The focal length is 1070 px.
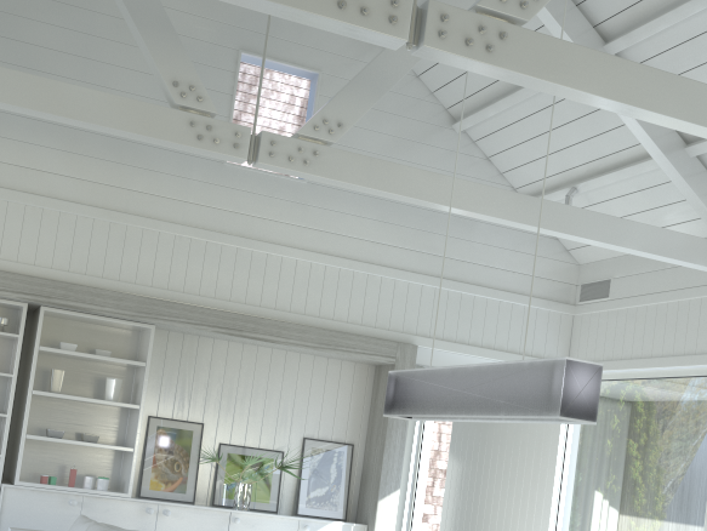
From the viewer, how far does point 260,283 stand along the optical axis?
9.18m

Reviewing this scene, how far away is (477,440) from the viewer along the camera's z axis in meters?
11.6

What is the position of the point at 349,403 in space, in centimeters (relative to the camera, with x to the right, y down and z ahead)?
(-3, 126, 974)

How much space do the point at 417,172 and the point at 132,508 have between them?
3.66 metres

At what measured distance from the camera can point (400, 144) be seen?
987 centimetres

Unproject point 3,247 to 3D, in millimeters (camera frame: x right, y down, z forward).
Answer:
(-2760, -138, 8393)

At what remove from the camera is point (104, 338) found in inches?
358

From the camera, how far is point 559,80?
5.00 meters

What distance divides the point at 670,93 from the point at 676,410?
4.30 meters

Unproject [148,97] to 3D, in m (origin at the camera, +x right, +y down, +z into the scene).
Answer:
(-1.70, -1.38, 9.01)

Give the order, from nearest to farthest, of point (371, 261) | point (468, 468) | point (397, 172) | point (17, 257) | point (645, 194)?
point (397, 172), point (17, 257), point (645, 194), point (371, 261), point (468, 468)

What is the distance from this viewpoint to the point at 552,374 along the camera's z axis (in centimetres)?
491

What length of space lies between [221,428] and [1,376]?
1.92m

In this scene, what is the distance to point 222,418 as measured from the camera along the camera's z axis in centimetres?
926

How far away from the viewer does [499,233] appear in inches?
400

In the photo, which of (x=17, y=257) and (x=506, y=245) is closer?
(x=17, y=257)

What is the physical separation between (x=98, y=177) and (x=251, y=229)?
1.35 m

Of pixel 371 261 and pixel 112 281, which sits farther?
pixel 371 261

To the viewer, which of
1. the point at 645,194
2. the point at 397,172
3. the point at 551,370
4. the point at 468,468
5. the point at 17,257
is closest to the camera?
the point at 551,370

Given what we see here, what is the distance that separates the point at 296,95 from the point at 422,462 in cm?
473

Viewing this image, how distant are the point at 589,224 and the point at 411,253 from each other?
91.3 inches

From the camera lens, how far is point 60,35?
879cm

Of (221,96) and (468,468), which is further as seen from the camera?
(468,468)
